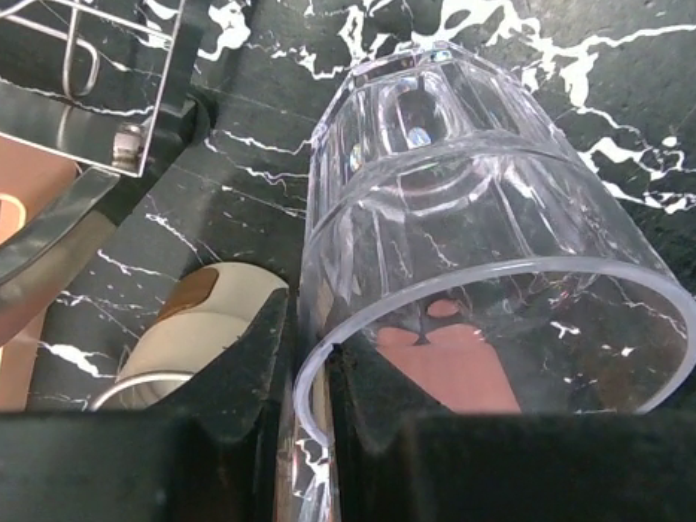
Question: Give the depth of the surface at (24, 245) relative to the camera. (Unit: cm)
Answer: 12.3 centimetres or so.

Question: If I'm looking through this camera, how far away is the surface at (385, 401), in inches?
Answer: 3.2 inches or so.

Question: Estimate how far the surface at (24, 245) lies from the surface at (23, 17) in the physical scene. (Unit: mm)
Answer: approx 136 millimetres

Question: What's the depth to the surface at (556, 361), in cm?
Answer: It's roughly 15.3 centimetres from the lens.

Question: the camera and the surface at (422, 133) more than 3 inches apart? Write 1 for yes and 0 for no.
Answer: 1

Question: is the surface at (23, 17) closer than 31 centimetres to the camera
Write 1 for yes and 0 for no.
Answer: 1

